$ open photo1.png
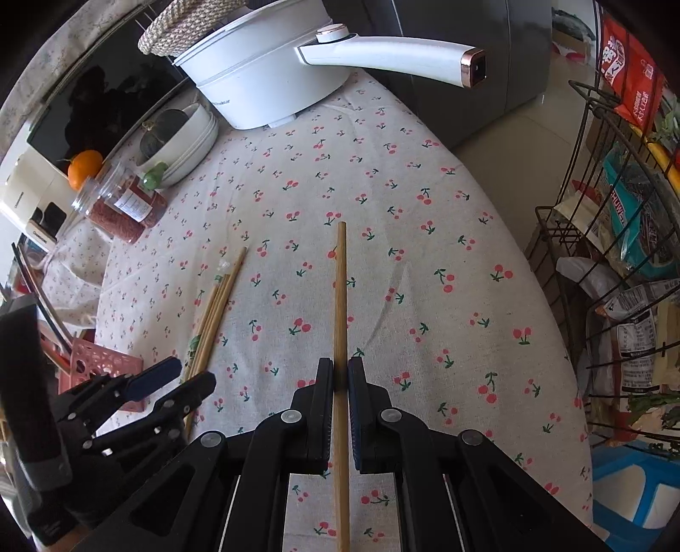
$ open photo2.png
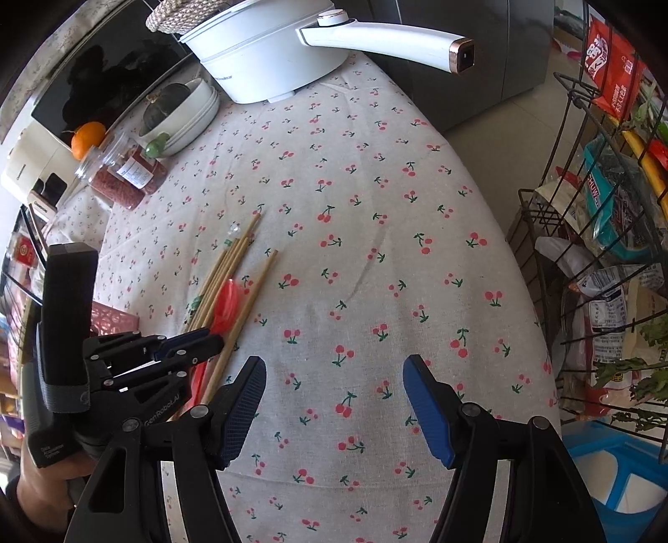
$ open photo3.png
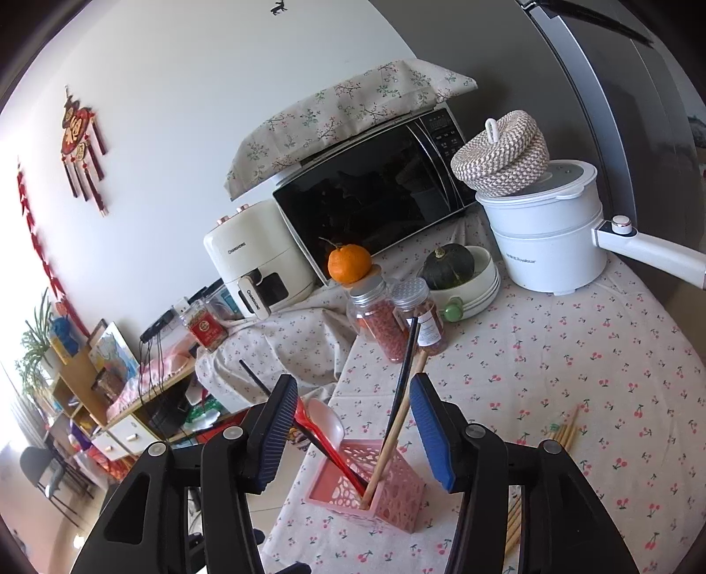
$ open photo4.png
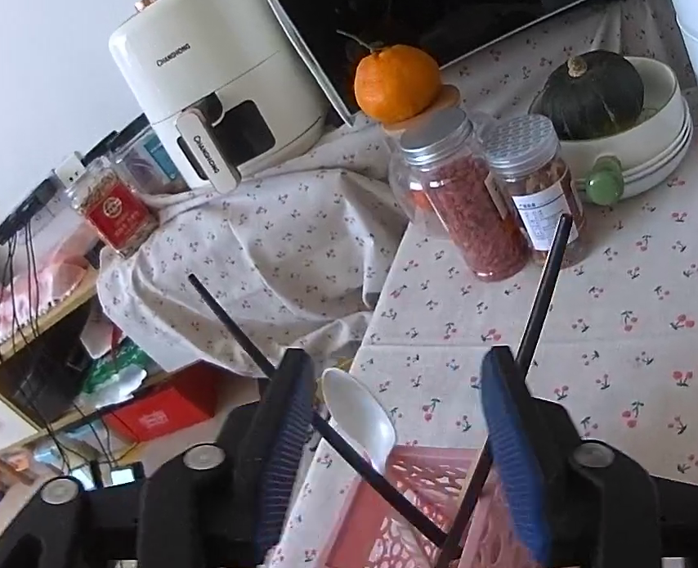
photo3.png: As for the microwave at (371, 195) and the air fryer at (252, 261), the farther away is the air fryer.
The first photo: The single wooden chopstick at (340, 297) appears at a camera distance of 14.8cm.
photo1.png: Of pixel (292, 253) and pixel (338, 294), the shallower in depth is pixel (338, 294).
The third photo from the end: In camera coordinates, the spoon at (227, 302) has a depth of 20.7cm.
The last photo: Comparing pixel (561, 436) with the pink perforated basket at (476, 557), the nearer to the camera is pixel (561, 436).
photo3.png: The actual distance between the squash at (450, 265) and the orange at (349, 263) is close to 17.9cm.
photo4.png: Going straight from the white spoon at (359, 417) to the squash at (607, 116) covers 32.0cm.
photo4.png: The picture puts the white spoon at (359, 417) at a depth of 23.4cm.
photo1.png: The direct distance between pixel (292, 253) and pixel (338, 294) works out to 8.9cm.
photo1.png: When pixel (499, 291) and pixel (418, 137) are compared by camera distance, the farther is pixel (418, 137).
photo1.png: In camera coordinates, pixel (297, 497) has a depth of 14.5cm.
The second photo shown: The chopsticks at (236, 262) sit 22.5cm from the camera.
